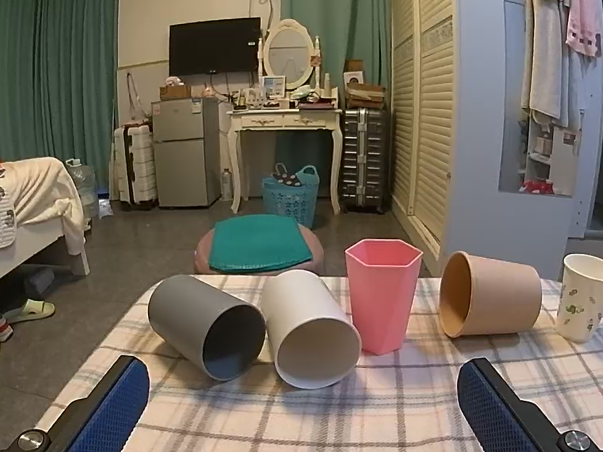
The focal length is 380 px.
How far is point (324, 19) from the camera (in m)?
2.46
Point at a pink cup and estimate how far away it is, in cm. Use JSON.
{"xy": [382, 268], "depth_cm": 30.9}
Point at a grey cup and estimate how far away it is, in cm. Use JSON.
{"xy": [190, 316], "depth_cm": 30.2}
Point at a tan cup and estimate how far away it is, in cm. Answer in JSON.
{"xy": [485, 296], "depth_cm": 32.2}
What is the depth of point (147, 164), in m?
2.61
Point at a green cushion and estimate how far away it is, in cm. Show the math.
Position in the image: (248, 243)
Endpoints: (211, 246), (304, 239)
Apparent size = √((304 − 211)² + (246 − 239)²) = 93 px
Actual size ≈ 18.3 cm
Distance from the camera = focal length × actual size ÷ apparent size = 380 × 18.3 ÷ 93 = 74.8 cm
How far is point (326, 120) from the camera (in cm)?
236.6
